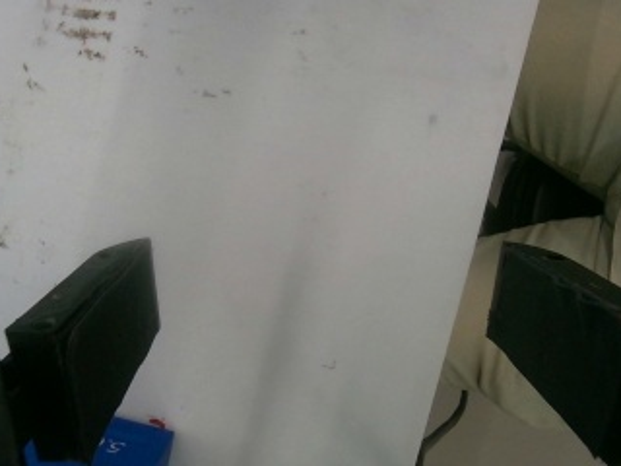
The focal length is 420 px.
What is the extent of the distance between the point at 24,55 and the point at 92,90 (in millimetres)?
43

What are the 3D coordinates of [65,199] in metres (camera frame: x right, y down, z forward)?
(-0.138, -0.019, 0.225)

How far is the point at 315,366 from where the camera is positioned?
9.21 inches

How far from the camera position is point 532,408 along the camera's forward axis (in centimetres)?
37.3

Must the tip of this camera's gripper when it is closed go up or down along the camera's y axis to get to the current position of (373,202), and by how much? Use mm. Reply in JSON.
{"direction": "up", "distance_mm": 23}

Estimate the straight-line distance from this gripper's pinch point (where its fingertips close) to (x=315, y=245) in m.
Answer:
0.12

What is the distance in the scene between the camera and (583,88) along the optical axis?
37.1 centimetres

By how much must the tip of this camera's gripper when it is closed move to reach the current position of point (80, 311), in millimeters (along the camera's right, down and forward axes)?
(-40, 6, -47)

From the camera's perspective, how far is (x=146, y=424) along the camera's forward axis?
231mm

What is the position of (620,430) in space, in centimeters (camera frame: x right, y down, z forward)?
(4.8, 3.1, 6.8)

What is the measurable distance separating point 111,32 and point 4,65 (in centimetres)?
6.3

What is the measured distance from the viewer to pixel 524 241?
1.343ft

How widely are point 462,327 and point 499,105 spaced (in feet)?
0.68

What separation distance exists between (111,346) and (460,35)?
9.33 inches

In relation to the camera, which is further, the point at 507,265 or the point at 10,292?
the point at 10,292

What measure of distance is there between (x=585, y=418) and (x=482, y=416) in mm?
695

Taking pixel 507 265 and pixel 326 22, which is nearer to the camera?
pixel 507 265

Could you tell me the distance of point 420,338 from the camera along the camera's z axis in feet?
0.78

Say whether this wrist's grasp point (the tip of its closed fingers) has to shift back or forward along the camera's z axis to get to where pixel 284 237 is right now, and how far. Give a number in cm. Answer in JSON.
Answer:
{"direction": "forward", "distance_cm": 11.8}

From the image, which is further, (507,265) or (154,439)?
(154,439)

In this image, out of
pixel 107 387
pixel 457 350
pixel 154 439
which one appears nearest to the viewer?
pixel 107 387

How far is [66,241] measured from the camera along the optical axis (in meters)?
0.23

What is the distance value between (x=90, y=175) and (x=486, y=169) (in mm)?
219

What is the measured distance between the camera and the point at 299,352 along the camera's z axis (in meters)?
0.23

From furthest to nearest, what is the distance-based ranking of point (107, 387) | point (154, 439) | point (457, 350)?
1. point (457, 350)
2. point (154, 439)
3. point (107, 387)

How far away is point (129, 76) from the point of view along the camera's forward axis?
225 mm

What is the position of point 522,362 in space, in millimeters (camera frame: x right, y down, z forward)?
(43, 26, 88)
